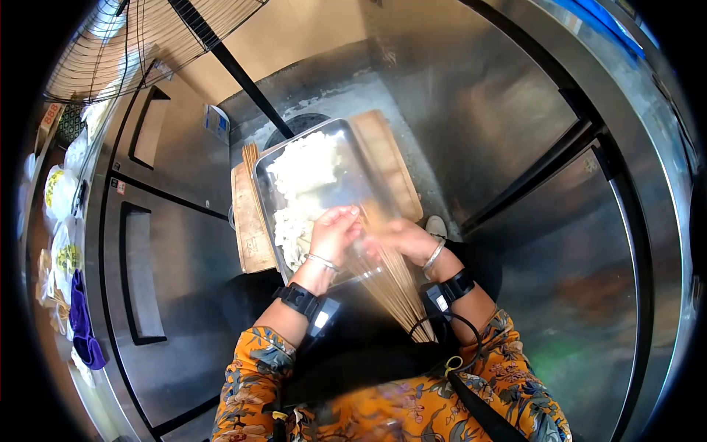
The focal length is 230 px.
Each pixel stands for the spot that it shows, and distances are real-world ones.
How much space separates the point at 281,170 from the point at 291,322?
0.345 meters

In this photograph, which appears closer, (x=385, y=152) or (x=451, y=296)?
(x=451, y=296)

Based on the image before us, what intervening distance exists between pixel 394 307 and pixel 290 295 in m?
0.180

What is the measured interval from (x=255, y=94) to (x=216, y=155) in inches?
13.45

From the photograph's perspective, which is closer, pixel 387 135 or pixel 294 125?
pixel 387 135

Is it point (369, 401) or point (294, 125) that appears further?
point (294, 125)

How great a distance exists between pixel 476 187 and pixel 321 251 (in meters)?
0.368

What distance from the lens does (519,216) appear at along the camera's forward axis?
0.433m

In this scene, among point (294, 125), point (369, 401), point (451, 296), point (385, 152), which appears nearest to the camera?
point (369, 401)

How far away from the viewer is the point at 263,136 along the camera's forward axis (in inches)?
41.63

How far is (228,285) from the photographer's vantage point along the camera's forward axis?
0.470 metres

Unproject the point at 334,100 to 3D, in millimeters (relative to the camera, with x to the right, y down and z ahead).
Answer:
(-148, -669, 1069)

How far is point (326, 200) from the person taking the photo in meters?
0.555

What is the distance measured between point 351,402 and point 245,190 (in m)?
0.590

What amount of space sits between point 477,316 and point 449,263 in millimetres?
102

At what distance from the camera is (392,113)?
1.046 meters

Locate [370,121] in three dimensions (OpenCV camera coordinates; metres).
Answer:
(0.021, -0.281, 0.562)

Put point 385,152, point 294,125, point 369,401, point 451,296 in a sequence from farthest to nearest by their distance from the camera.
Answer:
1. point 294,125
2. point 385,152
3. point 451,296
4. point 369,401

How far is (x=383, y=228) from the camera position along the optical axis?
0.380 meters

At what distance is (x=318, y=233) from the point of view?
0.366m

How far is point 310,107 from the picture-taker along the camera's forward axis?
3.474 ft

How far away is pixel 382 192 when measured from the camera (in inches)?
20.39

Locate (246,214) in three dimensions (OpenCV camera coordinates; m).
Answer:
(-0.322, -0.034, 0.571)
